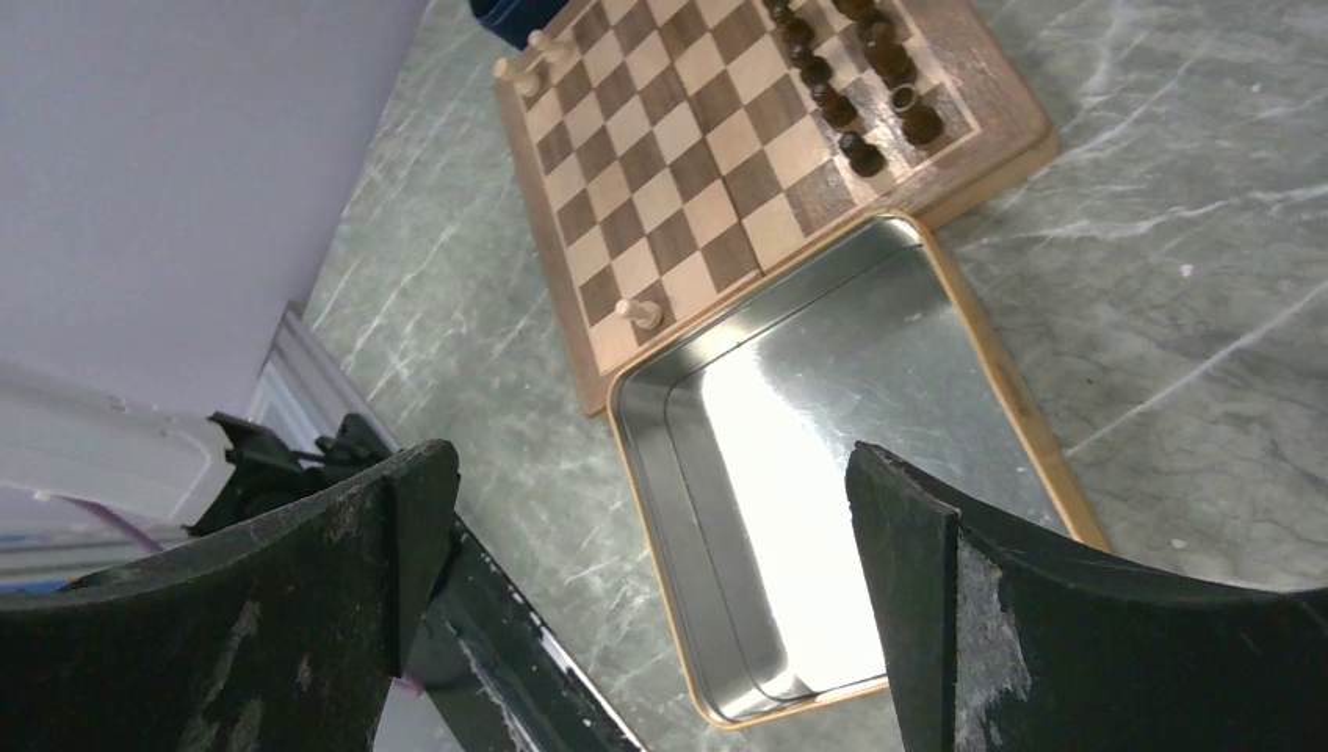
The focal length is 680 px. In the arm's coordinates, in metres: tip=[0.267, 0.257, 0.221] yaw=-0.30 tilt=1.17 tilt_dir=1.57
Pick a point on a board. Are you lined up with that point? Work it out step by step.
Board: pixel (689, 180)
Going straight down, the gripper lands at: (927, 488)
Error right in the image: about -0.113 m
Error up in the image: about 0.178 m
Image right, in the arm's axes = (cos(yaw), sin(yaw)) = (cos(-0.30), sin(-0.30)) = (0.955, -0.296)
Image up, in the arm's axes = (-sin(yaw), cos(yaw)) = (0.296, 0.955)
Move = error right * image right + error up * image up = -0.113 * (0.955, -0.296) + 0.178 * (0.296, 0.955) = (-0.055, 0.203) m
Target = tip + move = (0.267, 0.257) + (-0.055, 0.203) = (0.212, 0.460) m
Length of the move = sqrt((-0.055)^2 + 0.203^2) = 0.210 m
Lined up (within 0.02 m)? 0.210 >= 0.02, so no
